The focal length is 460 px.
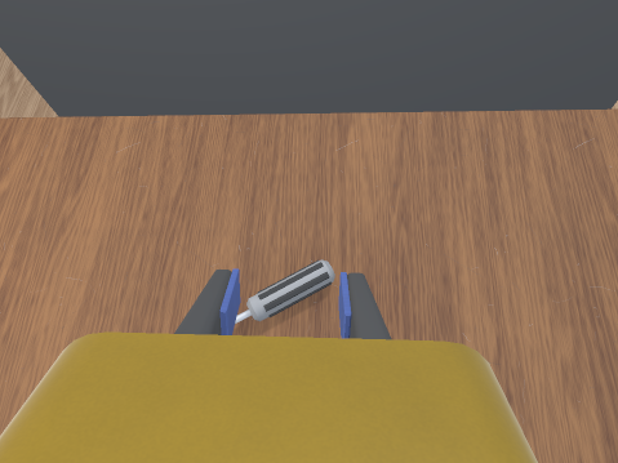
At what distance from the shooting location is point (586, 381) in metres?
0.305

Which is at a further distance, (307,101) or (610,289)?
(307,101)

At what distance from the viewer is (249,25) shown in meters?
0.726

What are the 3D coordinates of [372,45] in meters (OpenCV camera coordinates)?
(0.103, -0.303, 0.752)

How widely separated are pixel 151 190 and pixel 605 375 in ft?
1.198

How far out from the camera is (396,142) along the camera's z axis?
0.398m

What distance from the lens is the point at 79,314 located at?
1.154 ft

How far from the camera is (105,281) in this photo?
0.362 m

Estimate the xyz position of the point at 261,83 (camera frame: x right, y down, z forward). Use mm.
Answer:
(-87, -270, 840)

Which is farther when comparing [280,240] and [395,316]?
[280,240]

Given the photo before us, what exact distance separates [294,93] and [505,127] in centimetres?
53.0

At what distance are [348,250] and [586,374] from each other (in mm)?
179

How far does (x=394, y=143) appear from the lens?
0.398 m

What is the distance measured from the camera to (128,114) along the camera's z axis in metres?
0.936

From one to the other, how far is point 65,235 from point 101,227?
0.099ft

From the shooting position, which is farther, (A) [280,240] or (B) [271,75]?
(B) [271,75]

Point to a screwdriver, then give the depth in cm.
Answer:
(289, 290), 32.8 cm

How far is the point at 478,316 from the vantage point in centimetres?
32.9
